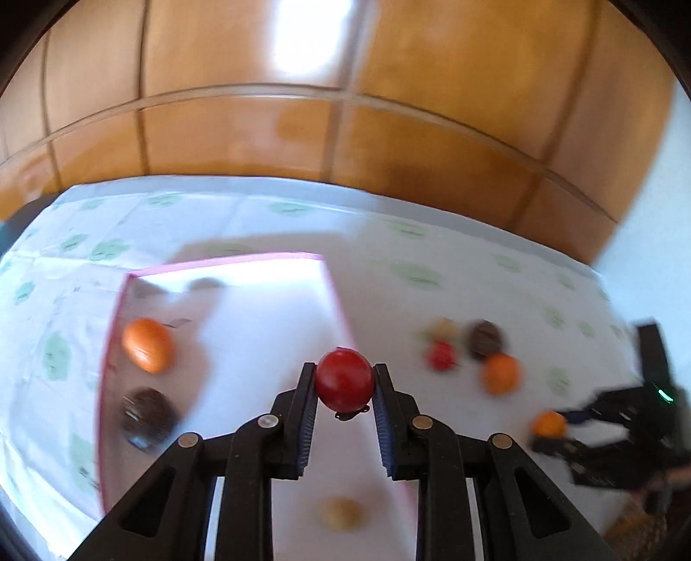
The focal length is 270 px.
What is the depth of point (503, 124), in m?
0.31
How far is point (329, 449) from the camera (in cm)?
16.0
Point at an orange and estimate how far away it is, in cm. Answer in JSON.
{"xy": [502, 376], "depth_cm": 19.6}
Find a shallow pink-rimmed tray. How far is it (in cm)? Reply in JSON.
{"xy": [250, 318], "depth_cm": 21.6}
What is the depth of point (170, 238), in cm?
26.5
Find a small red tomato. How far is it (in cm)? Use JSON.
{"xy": [344, 378], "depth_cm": 9.8}
